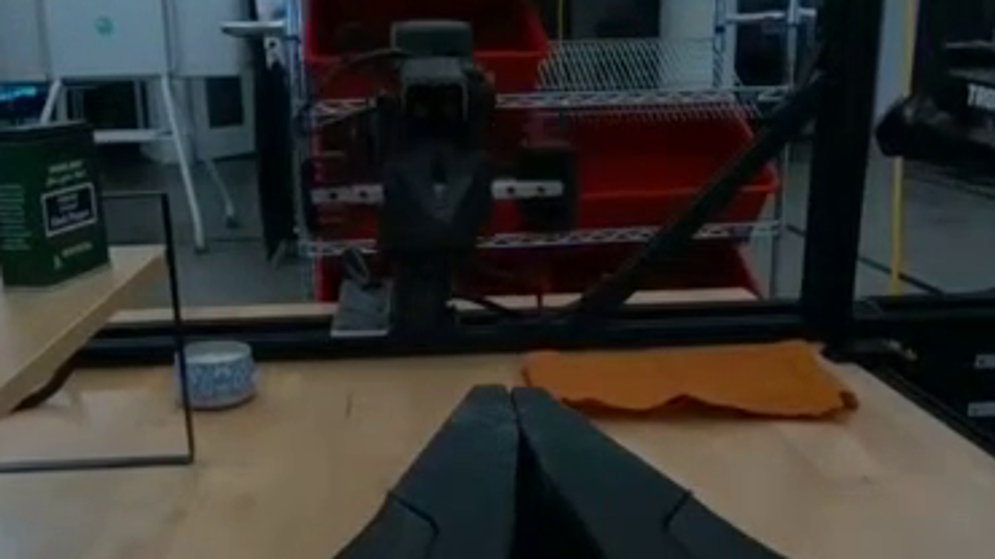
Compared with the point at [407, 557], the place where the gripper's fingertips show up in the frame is higher.
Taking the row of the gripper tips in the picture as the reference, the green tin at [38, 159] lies above it.
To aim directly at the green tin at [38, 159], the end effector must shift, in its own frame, down.
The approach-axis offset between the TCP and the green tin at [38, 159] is 34 cm.
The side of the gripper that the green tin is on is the left.
